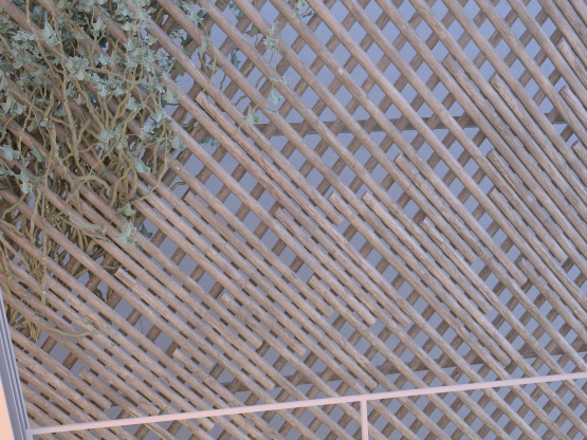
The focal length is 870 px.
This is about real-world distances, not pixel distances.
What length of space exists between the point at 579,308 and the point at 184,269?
1.85 metres

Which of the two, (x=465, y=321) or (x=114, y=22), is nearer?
(x=114, y=22)

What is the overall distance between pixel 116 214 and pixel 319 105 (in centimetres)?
74

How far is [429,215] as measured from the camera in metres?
3.25

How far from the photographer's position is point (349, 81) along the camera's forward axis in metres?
3.19

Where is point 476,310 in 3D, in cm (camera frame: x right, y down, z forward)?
(65, 29, 328)

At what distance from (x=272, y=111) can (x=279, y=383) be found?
80 cm

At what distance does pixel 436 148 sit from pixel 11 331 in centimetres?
150

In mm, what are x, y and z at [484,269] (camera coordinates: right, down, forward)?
(685, 155, 3363)

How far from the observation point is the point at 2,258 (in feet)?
9.45

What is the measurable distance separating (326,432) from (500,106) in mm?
1816

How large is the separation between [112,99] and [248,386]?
0.91m

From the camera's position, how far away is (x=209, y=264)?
120 inches

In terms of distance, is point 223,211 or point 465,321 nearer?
point 223,211

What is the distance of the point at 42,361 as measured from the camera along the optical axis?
290cm

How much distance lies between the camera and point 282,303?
310cm

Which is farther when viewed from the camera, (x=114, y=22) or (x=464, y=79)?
(x=464, y=79)

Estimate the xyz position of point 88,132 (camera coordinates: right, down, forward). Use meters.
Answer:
(-0.60, -0.22, 2.97)

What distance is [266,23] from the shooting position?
3127 mm

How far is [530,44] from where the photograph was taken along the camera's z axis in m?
4.65

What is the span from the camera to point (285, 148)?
3190 millimetres
